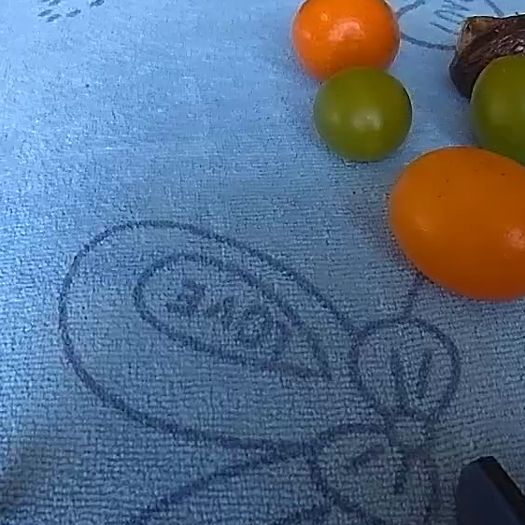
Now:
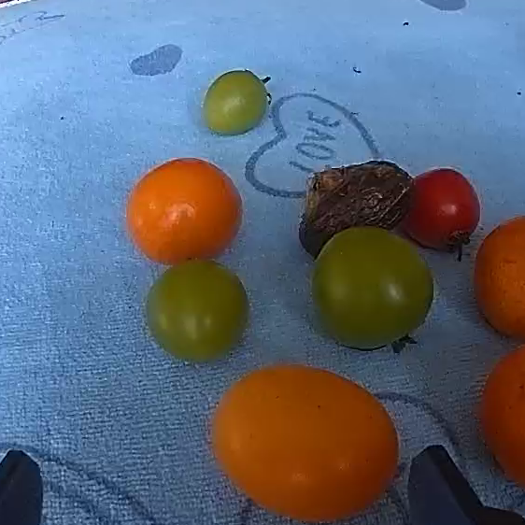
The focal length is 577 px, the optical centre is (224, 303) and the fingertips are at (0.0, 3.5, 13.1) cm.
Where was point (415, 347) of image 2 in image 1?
out of view
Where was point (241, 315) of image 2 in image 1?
[406, 120]
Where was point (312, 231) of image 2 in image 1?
[466, 64]
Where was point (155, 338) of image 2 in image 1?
[318, 138]
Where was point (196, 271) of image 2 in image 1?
[367, 73]
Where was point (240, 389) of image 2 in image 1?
[421, 162]
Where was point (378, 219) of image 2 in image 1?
out of view
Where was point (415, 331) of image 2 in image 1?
out of view
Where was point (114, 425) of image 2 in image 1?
[277, 210]
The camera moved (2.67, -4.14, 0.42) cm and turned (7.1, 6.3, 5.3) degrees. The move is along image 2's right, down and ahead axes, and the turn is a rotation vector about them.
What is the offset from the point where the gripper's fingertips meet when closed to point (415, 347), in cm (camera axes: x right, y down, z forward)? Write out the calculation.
Same point in image 1: out of view, so can't triangulate
Depth by eye ≈ 16.8 cm
Right of the camera ≈ 5.8 cm
Down from the camera ≈ 1.4 cm
From the fingertips = (right, down, depth) − fingertips = (5.8, 1.4, 16.8) − (0.0, 3.5, 13.1) = (5.8, -2.1, 3.7) cm
Between the fingers? no
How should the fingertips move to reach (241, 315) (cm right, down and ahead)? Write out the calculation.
Same point in image 1: (406, 120)
Lens distortion: too large to triangulate
Depth by eye ≈ 16.3 cm
Right of the camera = (x − centre x) × depth ÷ focal length = (241 − 224) × 16.3 ÷ 577 = 0.5 cm
Down from the camera = (y − centre y) × depth ÷ focal length = (315 − 303) × 16.3 ÷ 577 = 0.3 cm
From the fingertips = (right, down, depth) − fingertips = (0.5, 0.3, 16.3) − (0.0, 3.5, 13.1) = (0.5, -3.2, 3.2) cm
Between the fingers? no
